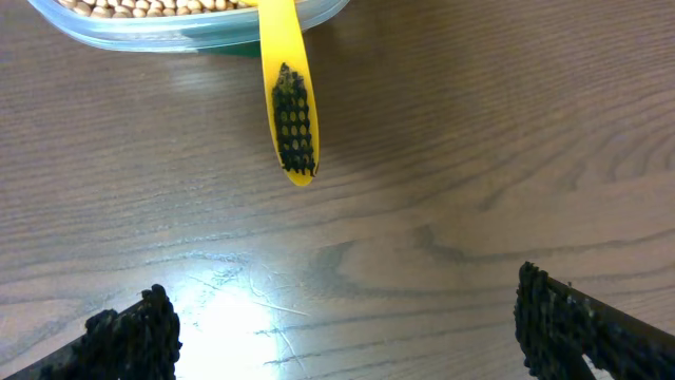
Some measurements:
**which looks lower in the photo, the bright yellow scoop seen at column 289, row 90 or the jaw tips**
The jaw tips

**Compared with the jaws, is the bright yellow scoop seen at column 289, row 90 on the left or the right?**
Left

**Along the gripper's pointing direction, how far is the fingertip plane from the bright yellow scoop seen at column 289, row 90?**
89 mm

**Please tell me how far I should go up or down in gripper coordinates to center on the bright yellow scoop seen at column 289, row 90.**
Up 47 mm

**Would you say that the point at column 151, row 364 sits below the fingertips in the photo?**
Yes

